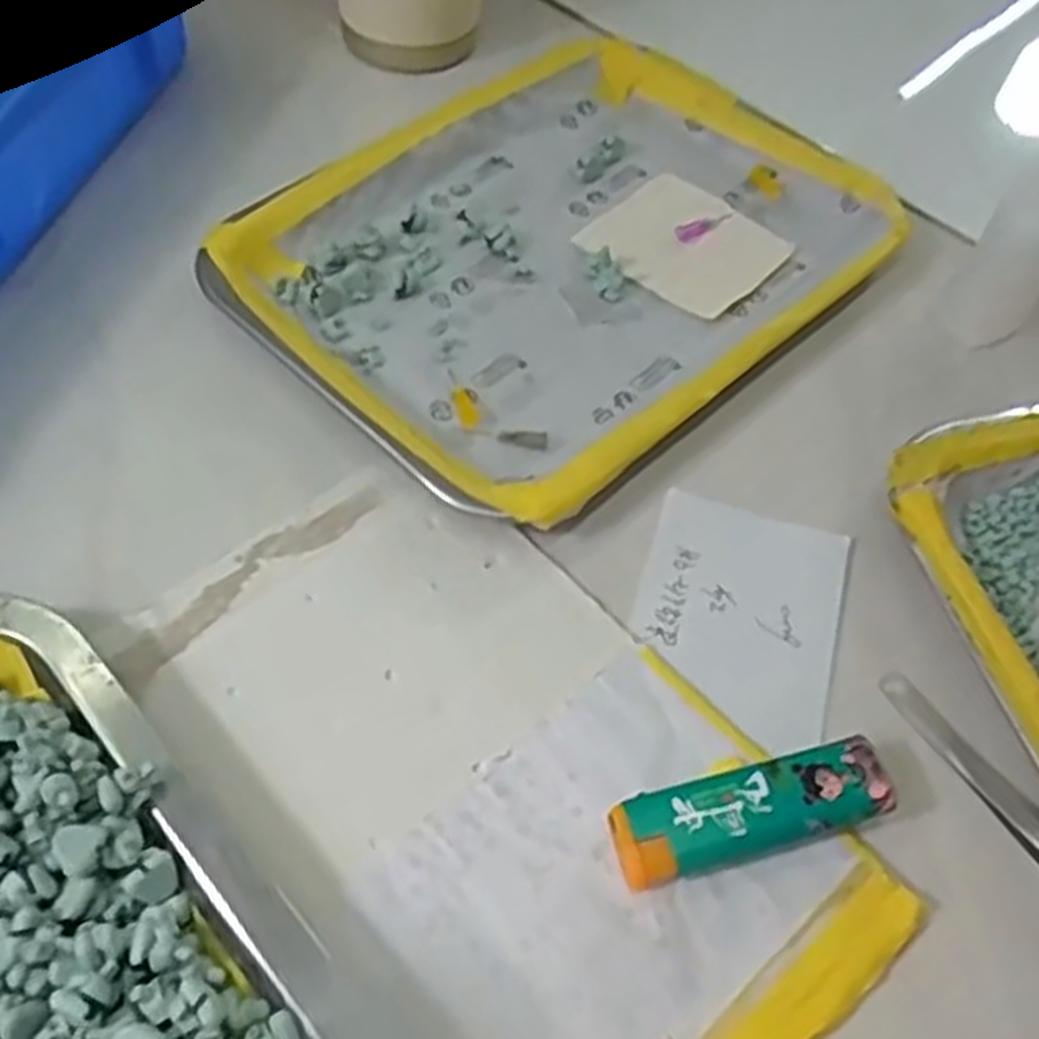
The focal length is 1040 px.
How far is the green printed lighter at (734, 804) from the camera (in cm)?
28.8
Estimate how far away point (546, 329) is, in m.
0.407
